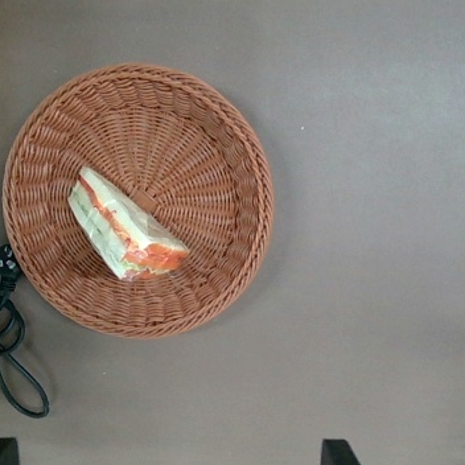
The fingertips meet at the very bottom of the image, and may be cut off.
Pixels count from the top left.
Input: the sandwich less than 0.2 m from the end effector fingertips
(Y/N)
Output: N
